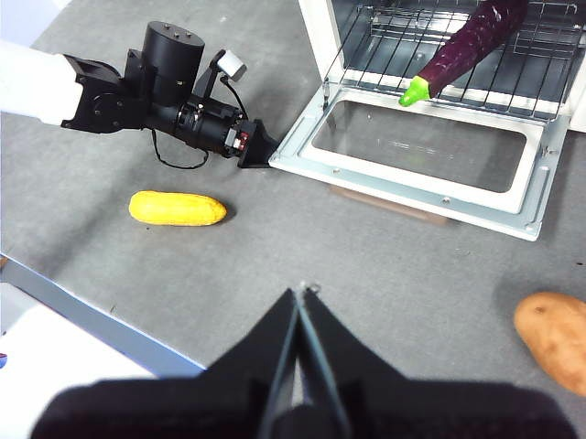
Compared with the spot at pixel (430, 101), the spot at pixel (112, 161) is farther from the lens by 5.3 inches.
The estimated depth of the spot at pixel (66, 381) from the camera is 19.2 inches.
The spot at pixel (367, 308) and the spot at pixel (430, 101) sit about 10.2 inches from each other.
